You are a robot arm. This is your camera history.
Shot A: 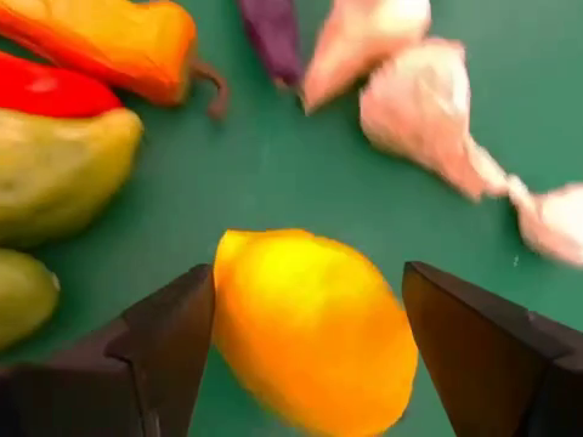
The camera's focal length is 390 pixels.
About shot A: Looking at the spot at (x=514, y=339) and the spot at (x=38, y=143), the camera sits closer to the spot at (x=514, y=339).
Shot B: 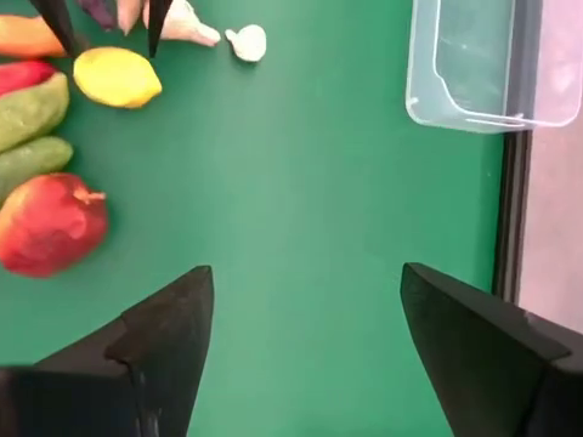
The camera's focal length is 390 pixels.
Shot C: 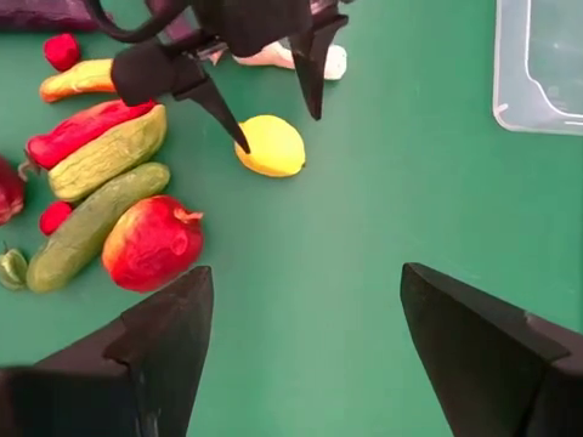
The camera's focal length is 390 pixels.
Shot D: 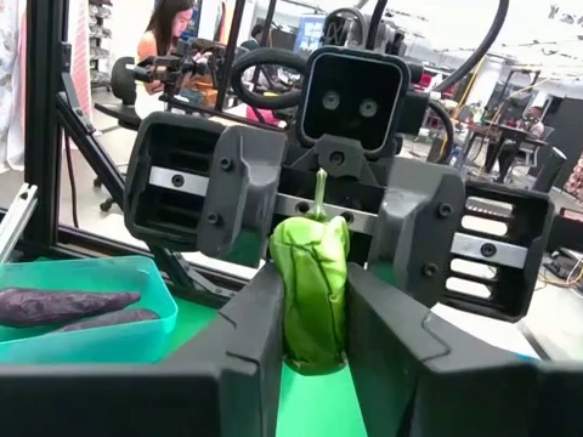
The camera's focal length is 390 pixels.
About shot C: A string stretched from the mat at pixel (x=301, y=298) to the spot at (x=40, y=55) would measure 14.3 inches.
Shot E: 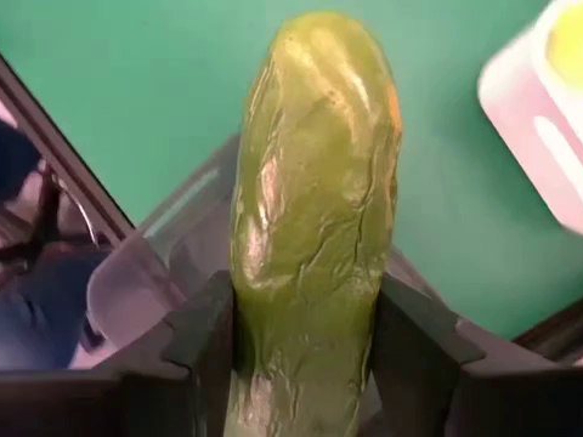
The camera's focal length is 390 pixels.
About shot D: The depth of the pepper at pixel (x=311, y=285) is 3.8 inches.
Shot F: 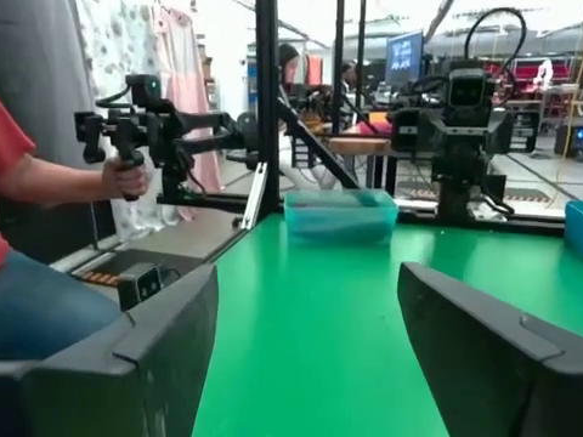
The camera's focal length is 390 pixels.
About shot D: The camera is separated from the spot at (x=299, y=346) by 3.8 inches.
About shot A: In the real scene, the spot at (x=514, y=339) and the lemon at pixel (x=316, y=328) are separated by 2.0 inches, point to point.
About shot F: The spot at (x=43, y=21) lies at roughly 98.0 inches from the camera.
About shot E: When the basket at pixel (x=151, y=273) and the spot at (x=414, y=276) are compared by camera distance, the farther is the spot at (x=414, y=276).
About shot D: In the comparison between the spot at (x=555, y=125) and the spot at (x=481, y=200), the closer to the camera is the spot at (x=481, y=200).
